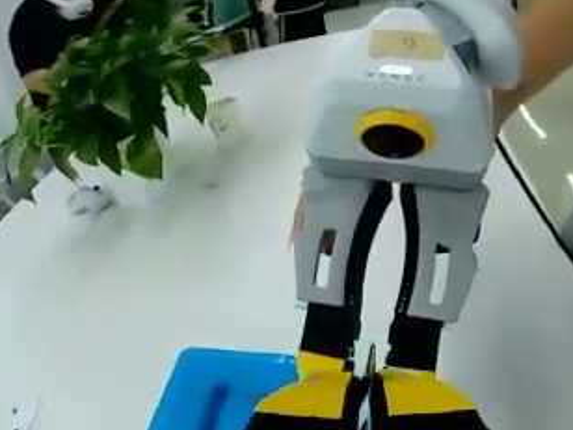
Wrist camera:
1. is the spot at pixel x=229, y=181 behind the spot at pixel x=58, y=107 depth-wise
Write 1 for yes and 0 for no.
1
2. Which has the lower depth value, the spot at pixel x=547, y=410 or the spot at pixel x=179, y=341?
The spot at pixel x=547, y=410.
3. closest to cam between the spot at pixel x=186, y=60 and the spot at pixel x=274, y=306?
The spot at pixel x=274, y=306.
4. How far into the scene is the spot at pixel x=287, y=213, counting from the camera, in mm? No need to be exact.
528mm.
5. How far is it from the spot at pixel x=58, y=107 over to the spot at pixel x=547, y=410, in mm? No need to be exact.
691mm.
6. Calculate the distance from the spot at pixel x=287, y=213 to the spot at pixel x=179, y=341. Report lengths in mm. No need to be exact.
225mm.
